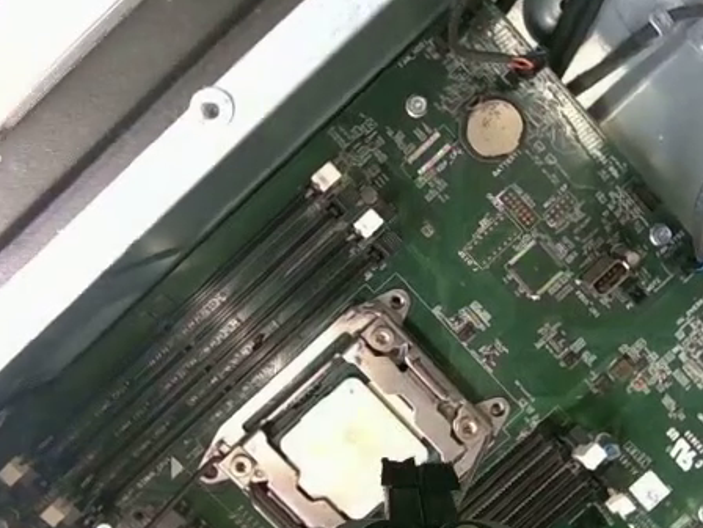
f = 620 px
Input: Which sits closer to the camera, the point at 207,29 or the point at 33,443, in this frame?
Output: The point at 207,29
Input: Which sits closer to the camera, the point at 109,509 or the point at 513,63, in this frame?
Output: The point at 513,63
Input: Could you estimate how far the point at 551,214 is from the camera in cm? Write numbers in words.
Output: Twenty-two centimetres
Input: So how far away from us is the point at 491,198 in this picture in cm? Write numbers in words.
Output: Twenty-two centimetres
